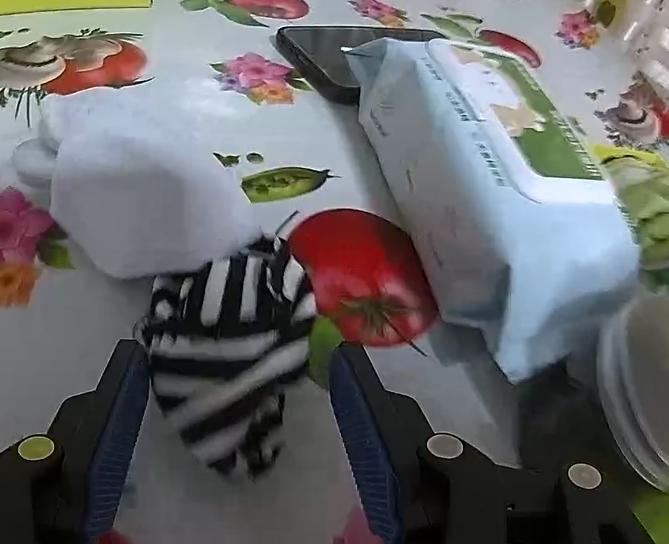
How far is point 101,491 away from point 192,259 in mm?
79

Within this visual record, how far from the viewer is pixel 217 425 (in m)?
0.113

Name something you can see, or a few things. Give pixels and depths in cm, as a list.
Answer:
- white folded cloth [135,188]: 13.6 cm
- black-and-white striped soft sock [231,356]: 11.6 cm

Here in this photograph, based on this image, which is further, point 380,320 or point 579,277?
point 380,320

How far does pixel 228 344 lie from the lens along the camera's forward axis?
117 mm

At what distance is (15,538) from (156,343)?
71 millimetres

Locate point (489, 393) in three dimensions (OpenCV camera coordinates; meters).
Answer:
(0.062, 0.048, 0.183)

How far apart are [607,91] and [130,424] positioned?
19.21 inches

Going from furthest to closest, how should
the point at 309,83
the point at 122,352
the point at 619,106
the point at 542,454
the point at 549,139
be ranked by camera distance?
the point at 619,106 > the point at 309,83 > the point at 549,139 > the point at 542,454 > the point at 122,352

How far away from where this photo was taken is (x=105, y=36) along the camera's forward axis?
9.66 inches

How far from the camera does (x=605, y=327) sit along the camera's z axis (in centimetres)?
14.4

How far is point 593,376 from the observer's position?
146mm

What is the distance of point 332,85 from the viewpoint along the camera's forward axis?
258 millimetres

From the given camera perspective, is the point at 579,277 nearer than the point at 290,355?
No

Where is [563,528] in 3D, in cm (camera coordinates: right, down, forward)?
(4.0, 4.2, 6.7)

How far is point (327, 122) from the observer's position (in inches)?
9.87

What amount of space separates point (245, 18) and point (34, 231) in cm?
22.3

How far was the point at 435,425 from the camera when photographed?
0.167 metres
